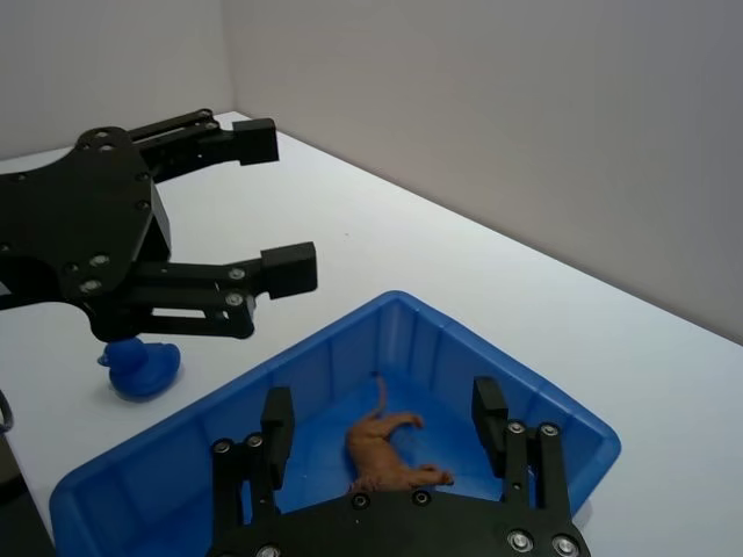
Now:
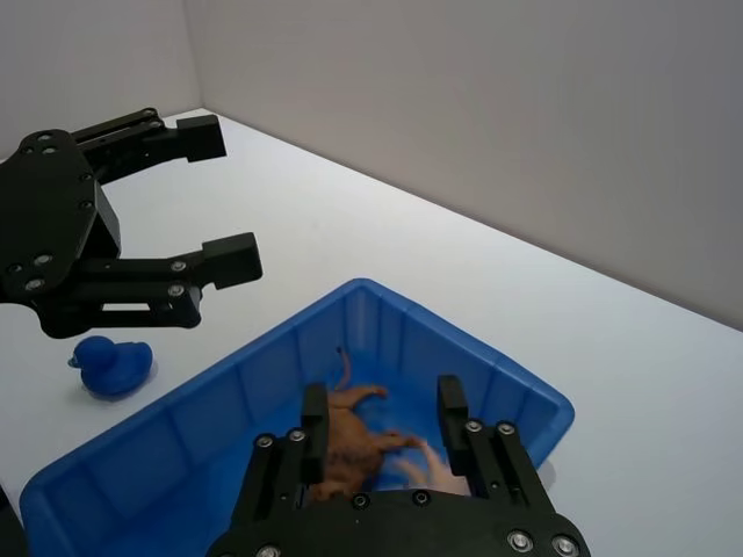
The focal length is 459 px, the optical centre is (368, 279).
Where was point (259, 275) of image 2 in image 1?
[314, 287]
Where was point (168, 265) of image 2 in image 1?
[226, 272]
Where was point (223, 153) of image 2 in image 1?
[275, 158]
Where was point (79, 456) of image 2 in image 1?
[110, 460]
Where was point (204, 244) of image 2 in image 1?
[263, 252]
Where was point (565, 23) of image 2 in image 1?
[617, 41]
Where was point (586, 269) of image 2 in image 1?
[625, 293]
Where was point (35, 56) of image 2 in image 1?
[80, 56]
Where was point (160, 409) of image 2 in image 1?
[192, 415]
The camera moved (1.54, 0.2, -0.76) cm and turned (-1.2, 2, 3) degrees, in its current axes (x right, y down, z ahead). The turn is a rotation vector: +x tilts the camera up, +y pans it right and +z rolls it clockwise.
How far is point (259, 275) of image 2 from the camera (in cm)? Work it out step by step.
Same point in image 1: (314, 287)
Lens distortion: small
Without the rotation = (314, 287) rotated by (1.2, -2, -3) degrees = (298, 281)
Shift in x = 298 - 259 = 39 px
Pixels from centre = 298 - 368 = -70 px
Depth = (focal length * move right - pixels from centre * move ahead) / shift = (459 * 1.54 - (-70) * (-0.76)) / 39 = (706.86 - 53.2) / 39 = 653.66 / 39 = 16.8 cm
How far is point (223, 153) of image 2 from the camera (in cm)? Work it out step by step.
Same point in image 1: (275, 158)
Lens distortion: small
Without the rotation = (275, 158) rotated by (1.2, -2, -3) degrees = (251, 152)
Shift in x = 251 - 223 = 28 px
Pixels from centre = 251 - 368 = -117 px
Depth = (focal length * move right - pixels from centre * move ahead) / shift = (459 * 1.54 - (-117) * (-0.76)) / 28 = (706.86 - 88.92) / 28 = 617.94 / 28 = 22.1 cm
